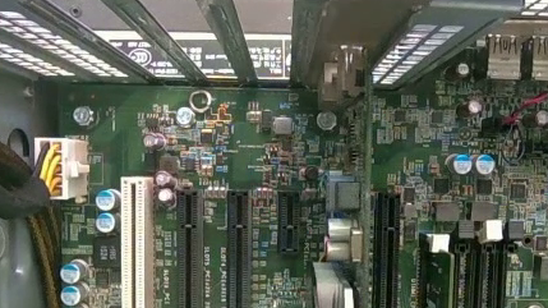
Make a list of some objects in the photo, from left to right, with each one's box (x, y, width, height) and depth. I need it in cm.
- white power connector: [34, 138, 55, 64], 19.0 cm
- blue silver capacitor: [60, 259, 29, 26], 20.2 cm
- blue silver capacitor: [60, 282, 29, 25], 20.2 cm
- blue silver capacitor: [95, 189, 26, 23], 20.2 cm
- blue silver capacitor: [95, 212, 25, 22], 20.3 cm
- black RAM slot: [277, 190, 23, 64], 21.1 cm

